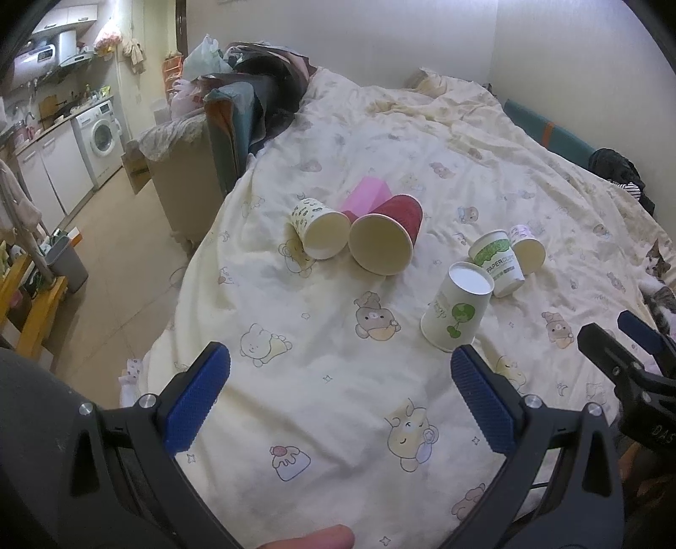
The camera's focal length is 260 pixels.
Not the length, the width: how wide is the small spotted white paper cup near (322, 229)? Use centimeters.
8.9 cm

How far away does the plain white paper cup near (451, 319) sit from the point where this was shot? Use centimeters.
24.6 cm

the depth at the cream cartoon-print duvet near (339, 416)? Use centimeters.
18.8 cm

